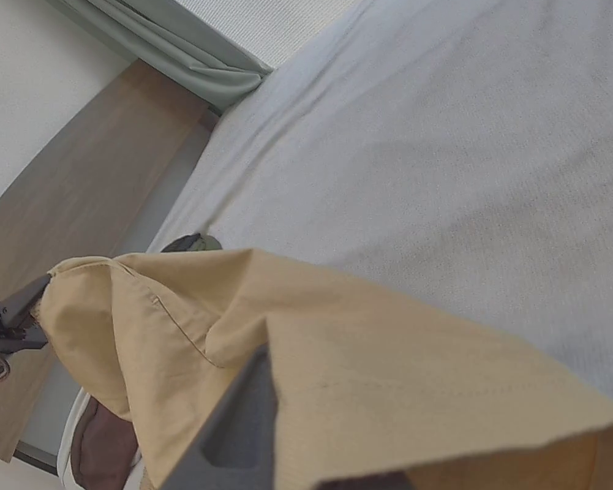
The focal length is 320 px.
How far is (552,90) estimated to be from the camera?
0.20m

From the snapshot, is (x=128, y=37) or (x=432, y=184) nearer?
(x=432, y=184)

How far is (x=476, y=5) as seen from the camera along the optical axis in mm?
324

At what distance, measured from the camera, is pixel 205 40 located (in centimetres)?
102.4

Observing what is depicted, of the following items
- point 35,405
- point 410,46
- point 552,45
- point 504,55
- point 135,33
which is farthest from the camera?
point 135,33

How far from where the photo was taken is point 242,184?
24.46 inches

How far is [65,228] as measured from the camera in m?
0.82

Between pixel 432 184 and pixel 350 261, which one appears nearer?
pixel 432 184

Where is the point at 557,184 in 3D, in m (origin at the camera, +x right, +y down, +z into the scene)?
(0.164, -0.032, 0.174)

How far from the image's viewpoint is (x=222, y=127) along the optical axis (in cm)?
112.6

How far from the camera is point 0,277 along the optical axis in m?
0.66

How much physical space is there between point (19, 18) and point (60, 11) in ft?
0.64

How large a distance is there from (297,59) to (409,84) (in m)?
0.70

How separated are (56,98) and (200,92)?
1.881ft

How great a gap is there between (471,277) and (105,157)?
114.6 cm

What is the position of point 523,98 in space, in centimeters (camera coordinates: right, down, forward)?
(18.6, -11.3, 21.9)

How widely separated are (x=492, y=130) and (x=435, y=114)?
0.264 ft

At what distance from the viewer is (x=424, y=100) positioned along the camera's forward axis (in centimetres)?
32.2

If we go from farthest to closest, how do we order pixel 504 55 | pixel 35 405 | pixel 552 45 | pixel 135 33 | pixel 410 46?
1. pixel 135 33
2. pixel 35 405
3. pixel 410 46
4. pixel 504 55
5. pixel 552 45

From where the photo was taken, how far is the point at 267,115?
0.77 m

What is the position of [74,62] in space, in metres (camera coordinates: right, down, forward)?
(-0.939, -0.691, 0.934)

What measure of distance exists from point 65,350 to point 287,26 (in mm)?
1274
